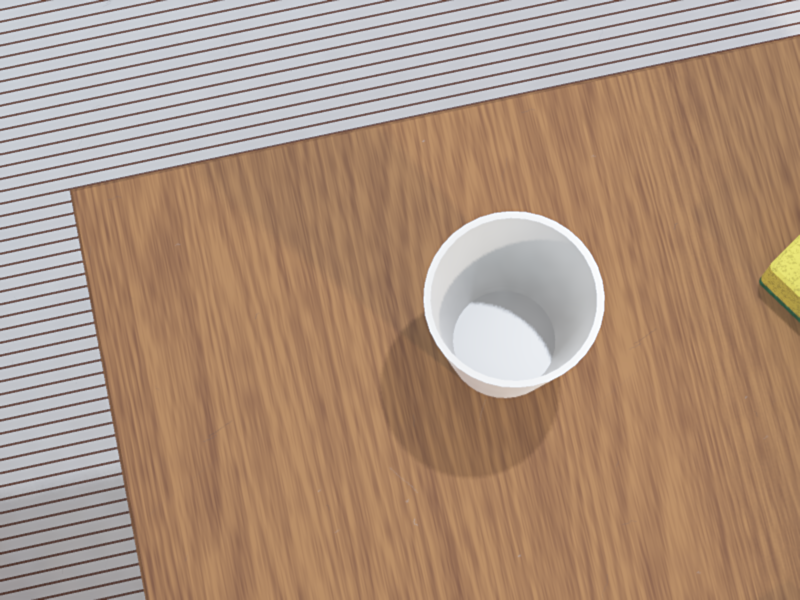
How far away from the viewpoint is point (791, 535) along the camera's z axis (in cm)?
97.7

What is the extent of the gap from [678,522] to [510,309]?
0.472 feet

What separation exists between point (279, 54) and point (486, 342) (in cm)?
91.3

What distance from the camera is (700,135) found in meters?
1.03

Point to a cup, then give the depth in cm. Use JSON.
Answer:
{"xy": [513, 302], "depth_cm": 100.2}

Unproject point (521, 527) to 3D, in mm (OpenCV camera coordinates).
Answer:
(64, 120, 979)

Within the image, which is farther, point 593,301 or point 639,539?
point 639,539

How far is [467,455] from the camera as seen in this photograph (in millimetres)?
987

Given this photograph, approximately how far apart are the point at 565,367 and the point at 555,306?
95mm

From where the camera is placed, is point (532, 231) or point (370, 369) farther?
point (370, 369)

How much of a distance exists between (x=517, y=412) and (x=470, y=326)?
0.173 feet

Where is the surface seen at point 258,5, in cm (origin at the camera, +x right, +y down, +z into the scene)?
(-14.2, -29.6, 186.5)

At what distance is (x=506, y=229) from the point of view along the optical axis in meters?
0.92

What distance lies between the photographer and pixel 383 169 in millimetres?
1023

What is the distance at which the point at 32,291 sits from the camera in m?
1.80

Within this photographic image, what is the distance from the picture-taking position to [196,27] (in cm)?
186.1

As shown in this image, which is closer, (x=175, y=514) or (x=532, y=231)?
(x=532, y=231)

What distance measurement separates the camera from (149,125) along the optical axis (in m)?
1.84
